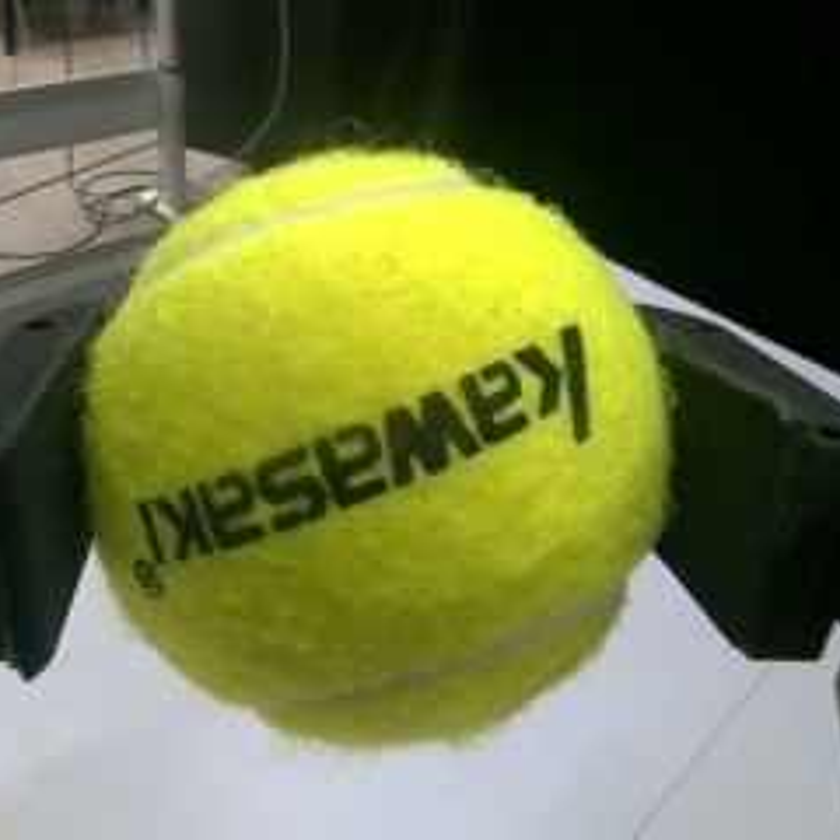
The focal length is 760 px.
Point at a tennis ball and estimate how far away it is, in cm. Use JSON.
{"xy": [376, 397], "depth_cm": 5.7}
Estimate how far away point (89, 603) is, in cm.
35.9
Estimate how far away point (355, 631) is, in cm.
5.9
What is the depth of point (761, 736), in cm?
33.6
